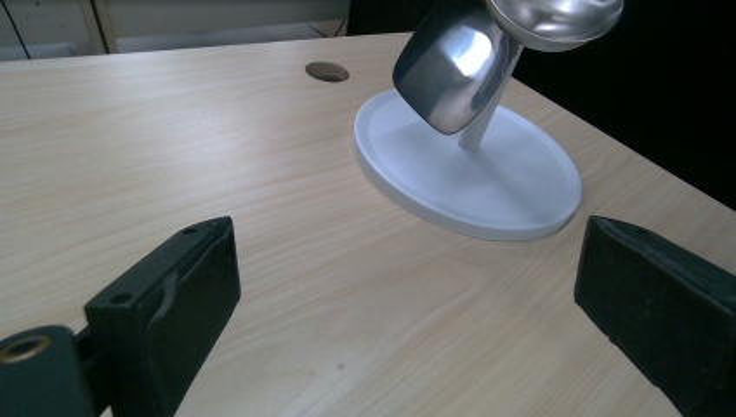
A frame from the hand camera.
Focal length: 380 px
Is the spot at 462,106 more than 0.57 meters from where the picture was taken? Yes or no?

no

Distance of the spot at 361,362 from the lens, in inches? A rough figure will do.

The depth is 8 inches.

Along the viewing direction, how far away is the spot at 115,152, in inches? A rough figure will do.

Around 11 inches.

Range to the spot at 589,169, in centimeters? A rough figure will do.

Approximately 38 centimeters.

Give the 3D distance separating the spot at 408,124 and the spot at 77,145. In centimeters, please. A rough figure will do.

They're about 26 centimeters apart.

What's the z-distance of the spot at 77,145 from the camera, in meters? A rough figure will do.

Roughly 0.26 meters.

